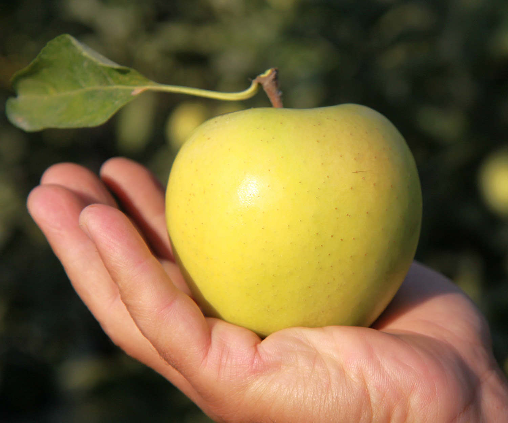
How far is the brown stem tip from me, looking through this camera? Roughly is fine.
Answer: about 10 in
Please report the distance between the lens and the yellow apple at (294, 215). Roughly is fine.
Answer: about 9 in
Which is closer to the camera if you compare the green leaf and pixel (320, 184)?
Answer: pixel (320, 184)
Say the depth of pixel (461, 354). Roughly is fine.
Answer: about 10 in
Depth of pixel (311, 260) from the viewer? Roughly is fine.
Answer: about 9 in
